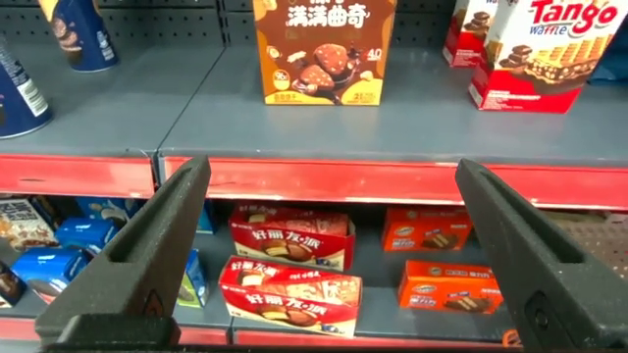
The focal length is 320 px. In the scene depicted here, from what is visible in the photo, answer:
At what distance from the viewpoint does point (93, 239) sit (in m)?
0.571

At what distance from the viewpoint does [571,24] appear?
1.005 ft

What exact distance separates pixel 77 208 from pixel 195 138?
0.586 m

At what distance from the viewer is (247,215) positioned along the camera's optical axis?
25.15 inches

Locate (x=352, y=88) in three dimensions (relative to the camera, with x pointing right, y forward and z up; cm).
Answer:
(4.3, 36.4, 10.1)

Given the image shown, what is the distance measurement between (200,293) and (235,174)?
1.265ft

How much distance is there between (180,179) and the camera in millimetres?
106

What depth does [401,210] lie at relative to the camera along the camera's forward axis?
643mm

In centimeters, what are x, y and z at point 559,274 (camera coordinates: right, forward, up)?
(5.6, 7.3, -2.2)

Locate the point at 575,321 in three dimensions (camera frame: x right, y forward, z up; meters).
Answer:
(0.054, 0.067, -0.030)

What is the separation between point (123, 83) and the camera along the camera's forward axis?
42.2 cm

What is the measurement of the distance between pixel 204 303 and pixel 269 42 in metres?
0.502

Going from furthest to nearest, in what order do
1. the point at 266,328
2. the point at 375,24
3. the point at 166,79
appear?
the point at 266,328 > the point at 166,79 > the point at 375,24

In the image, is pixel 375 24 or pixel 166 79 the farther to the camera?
pixel 166 79

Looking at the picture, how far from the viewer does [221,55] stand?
488 mm

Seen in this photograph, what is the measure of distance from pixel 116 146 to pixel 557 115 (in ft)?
1.572

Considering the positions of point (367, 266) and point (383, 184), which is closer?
point (383, 184)

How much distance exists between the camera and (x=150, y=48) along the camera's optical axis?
511 millimetres

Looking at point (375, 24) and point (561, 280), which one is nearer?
point (561, 280)

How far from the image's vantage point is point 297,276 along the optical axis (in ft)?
1.781

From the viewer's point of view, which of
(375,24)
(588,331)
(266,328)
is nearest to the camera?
(588,331)

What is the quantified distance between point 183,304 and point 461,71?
2.041 ft

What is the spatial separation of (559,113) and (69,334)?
0.460 meters
